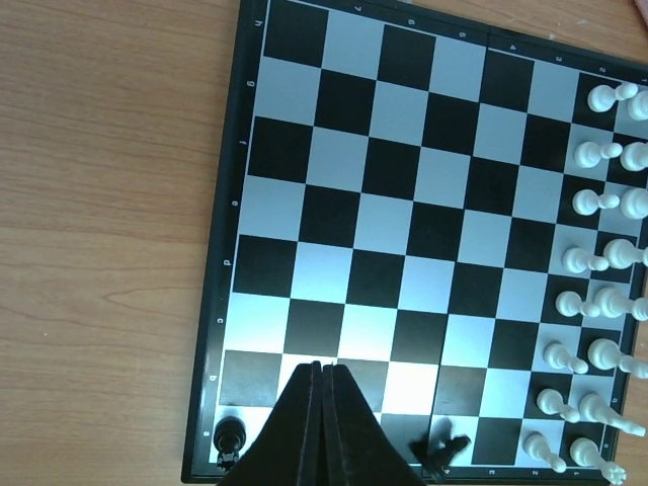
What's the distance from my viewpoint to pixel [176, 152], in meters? 0.219 m
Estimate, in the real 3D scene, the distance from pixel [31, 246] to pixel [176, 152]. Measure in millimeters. 91 mm
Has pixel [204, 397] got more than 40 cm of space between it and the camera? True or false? False
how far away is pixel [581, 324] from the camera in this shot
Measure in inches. 10.1 in
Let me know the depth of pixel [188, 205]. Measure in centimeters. 22.2 cm
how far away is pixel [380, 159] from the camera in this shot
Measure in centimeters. 22.3 cm
